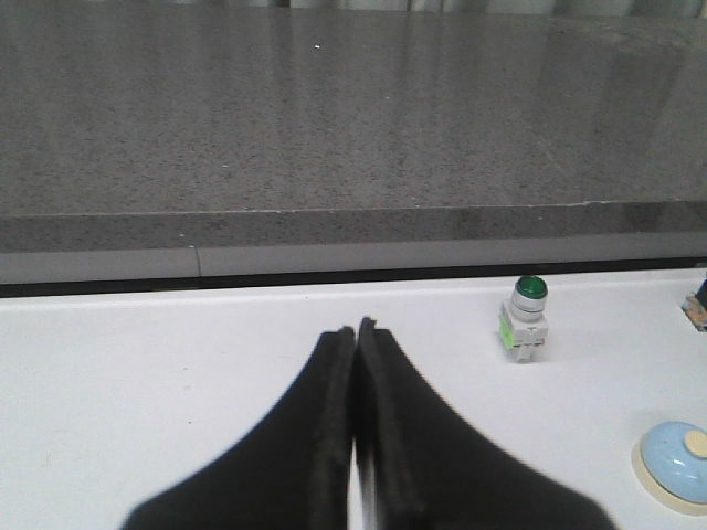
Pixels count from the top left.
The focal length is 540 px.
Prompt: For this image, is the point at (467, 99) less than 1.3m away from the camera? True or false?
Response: true

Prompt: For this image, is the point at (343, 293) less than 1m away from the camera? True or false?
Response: true

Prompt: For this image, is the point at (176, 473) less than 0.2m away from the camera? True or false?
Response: false

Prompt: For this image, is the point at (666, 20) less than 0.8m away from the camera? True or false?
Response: false

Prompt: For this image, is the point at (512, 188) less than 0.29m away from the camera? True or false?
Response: false

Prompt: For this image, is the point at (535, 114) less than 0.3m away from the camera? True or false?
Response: false

